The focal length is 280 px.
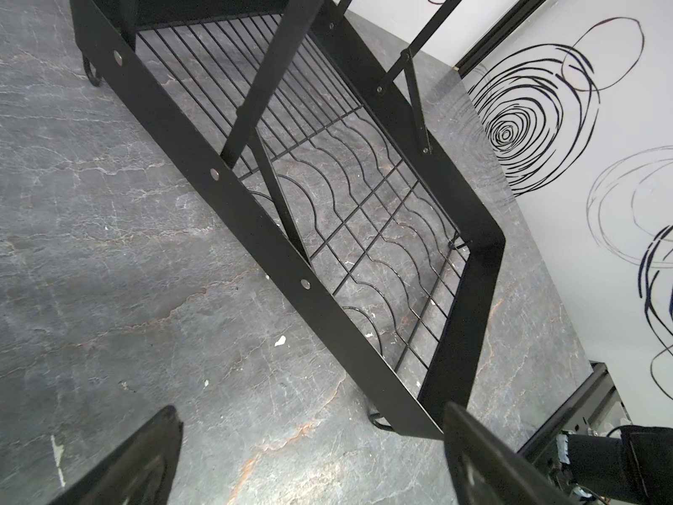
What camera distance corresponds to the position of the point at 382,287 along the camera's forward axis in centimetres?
32.5

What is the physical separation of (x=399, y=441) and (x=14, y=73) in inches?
16.58

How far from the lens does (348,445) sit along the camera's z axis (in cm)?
24.2

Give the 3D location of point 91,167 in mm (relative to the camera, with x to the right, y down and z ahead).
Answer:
(-183, -59, 197)

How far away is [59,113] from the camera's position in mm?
196

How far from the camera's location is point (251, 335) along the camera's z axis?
8.84 inches

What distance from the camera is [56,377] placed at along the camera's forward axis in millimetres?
151

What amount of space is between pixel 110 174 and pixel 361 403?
27.5 cm

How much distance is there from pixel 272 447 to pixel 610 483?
0.42 meters

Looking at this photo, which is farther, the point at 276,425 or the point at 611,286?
the point at 611,286

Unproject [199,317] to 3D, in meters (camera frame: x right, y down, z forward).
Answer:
(-0.104, 0.046, 0.206)

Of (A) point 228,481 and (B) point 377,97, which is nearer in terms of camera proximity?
(A) point 228,481

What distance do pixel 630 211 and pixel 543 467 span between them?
0.48m

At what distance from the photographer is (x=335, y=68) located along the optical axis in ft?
1.26

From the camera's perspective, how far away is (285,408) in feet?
0.72

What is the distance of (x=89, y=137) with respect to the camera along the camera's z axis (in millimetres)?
203

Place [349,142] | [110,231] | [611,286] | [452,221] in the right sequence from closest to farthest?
[110,231], [349,142], [452,221], [611,286]

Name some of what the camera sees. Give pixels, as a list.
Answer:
- black wire dish rack [262, 244]
